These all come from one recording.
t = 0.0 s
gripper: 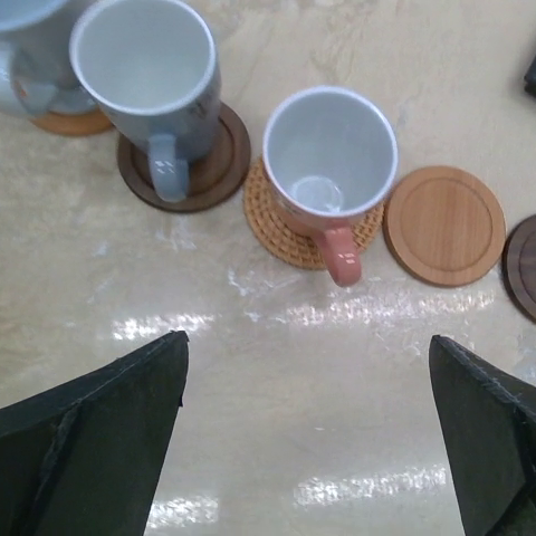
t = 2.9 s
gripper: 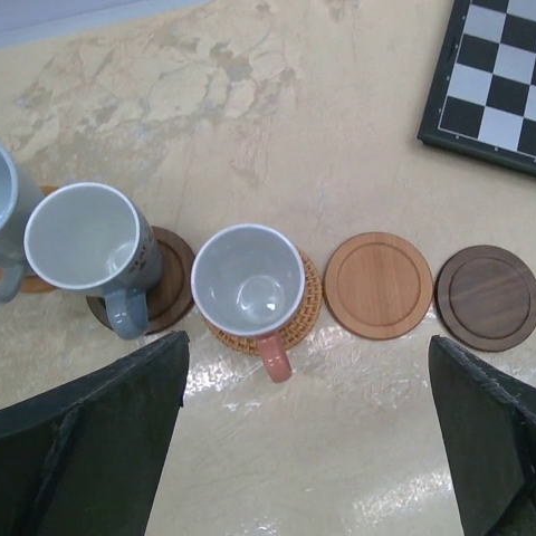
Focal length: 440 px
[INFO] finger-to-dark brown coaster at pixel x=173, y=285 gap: 23 cm
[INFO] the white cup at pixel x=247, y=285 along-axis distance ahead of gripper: 14 cm
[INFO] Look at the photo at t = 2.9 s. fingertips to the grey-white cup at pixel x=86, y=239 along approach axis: 14 cm
